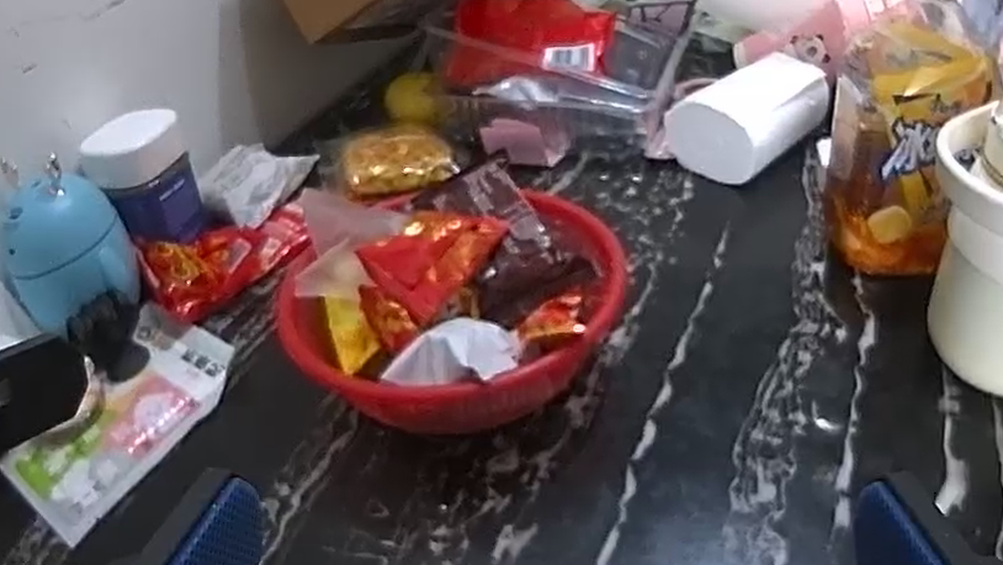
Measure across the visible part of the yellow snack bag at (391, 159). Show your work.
True size ~ 10.0 cm
Endpoints: (326, 174), (452, 146)
Size in pixels = sqrt((452 - 326)**2 + (174 - 146)**2) = 129 px
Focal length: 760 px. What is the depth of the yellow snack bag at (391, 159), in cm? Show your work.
Distance = focal length * true size / size in pixels = 760 * 10.0 / 129 = 58.9 cm
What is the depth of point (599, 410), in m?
0.377
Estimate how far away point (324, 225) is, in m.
0.393
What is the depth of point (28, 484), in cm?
33.1
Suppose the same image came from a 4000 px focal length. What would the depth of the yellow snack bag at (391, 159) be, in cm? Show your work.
Distance = focal length * true size / size in pixels = 4000 * 10.0 / 129 = 310.1 cm
